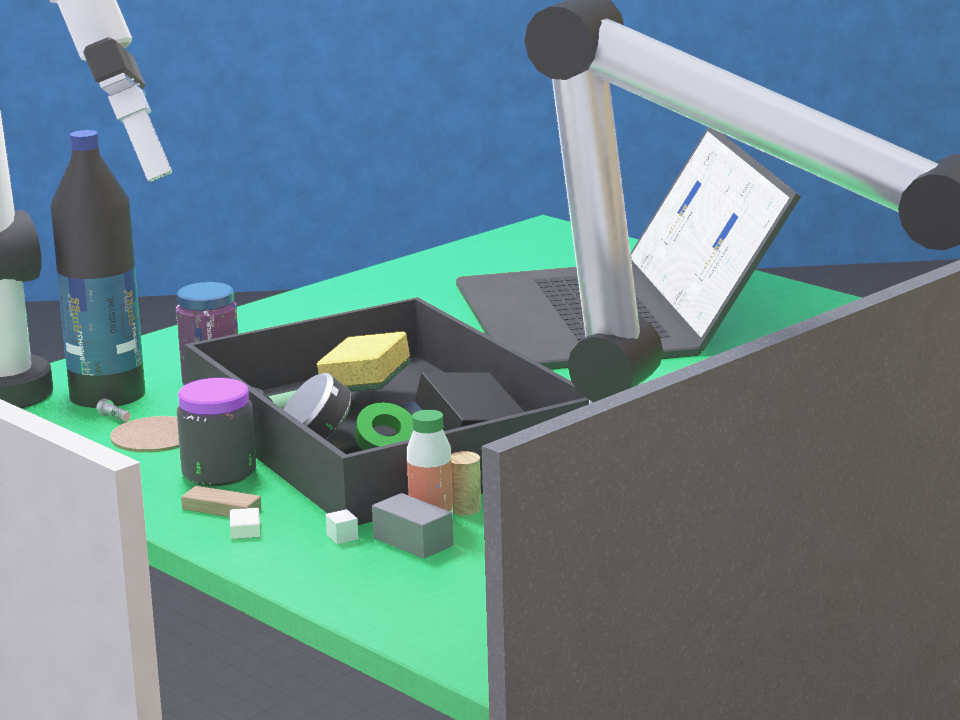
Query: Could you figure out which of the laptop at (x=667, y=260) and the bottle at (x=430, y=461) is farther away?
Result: the laptop
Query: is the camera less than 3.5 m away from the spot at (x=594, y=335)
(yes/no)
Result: yes
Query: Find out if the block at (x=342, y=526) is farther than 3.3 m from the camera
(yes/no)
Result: no
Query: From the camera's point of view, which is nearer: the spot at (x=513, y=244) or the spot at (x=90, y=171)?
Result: the spot at (x=90, y=171)
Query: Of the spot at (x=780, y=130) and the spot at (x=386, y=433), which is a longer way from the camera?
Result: the spot at (x=386, y=433)
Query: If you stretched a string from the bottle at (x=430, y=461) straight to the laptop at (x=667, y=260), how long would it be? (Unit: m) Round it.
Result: 0.8 m
